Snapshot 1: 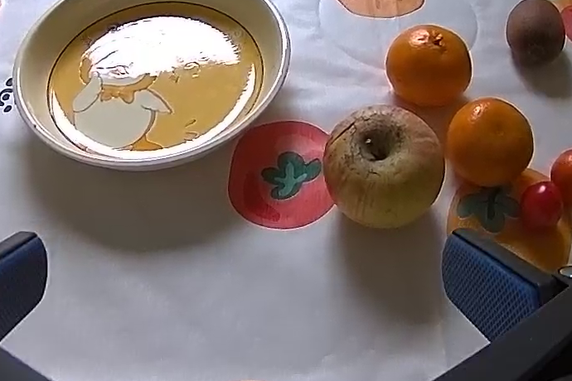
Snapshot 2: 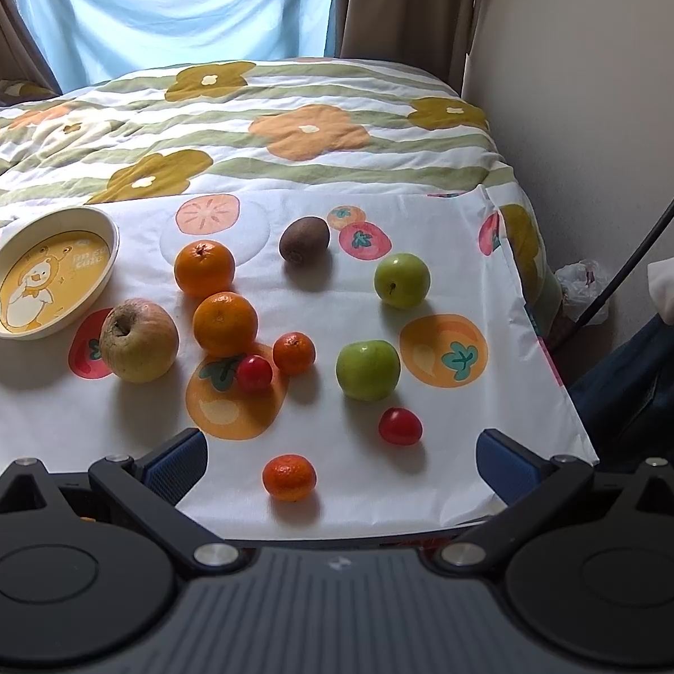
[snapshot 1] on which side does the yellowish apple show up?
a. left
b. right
b
